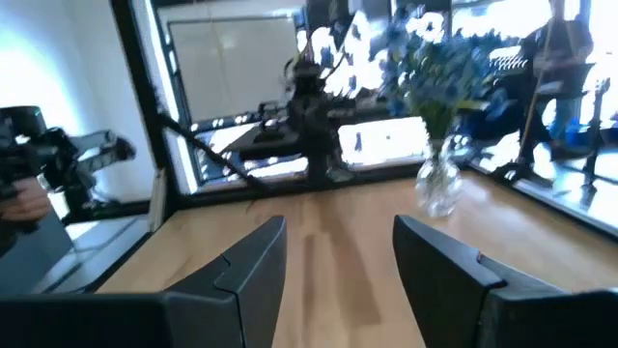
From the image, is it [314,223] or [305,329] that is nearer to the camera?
[305,329]

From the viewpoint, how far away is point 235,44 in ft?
10.22

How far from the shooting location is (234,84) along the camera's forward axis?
3.21 metres

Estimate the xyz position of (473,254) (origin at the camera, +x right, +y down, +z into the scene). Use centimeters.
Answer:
(3.8, 1.9, 7.4)

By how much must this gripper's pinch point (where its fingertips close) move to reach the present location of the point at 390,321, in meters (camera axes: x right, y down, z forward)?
(0.070, 0.140, 0.229)

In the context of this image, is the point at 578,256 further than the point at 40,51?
No

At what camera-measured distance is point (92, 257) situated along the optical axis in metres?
0.58

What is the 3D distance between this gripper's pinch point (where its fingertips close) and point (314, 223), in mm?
493

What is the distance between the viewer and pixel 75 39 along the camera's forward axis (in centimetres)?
262.1

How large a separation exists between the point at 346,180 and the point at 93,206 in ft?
2.10

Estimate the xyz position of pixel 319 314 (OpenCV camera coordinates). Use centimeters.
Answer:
(0.4, 16.1, 36.2)

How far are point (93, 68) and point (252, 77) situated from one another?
1401mm

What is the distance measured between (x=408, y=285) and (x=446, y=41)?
0.47 meters

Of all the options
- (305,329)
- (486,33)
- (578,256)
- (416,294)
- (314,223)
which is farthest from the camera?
(314,223)

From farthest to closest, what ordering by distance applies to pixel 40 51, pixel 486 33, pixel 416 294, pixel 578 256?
pixel 40 51, pixel 486 33, pixel 578 256, pixel 416 294

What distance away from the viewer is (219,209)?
0.74 m

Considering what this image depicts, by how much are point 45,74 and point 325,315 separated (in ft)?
10.16

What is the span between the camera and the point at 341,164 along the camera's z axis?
78.3 cm

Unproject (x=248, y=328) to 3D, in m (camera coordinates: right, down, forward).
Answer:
(-0.014, 0.031, 0.064)

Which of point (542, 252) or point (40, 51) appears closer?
point (542, 252)

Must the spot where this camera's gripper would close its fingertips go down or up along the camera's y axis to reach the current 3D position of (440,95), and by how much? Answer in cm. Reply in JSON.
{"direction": "up", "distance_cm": 13.2}

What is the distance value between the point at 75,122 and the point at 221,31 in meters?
1.54

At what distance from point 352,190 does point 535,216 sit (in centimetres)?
36.1

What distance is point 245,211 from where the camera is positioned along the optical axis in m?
0.70

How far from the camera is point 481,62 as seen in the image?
0.44 metres

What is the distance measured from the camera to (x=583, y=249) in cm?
41.1

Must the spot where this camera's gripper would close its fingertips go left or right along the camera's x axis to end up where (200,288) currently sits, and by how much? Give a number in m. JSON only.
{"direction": "left", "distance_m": 0.033}
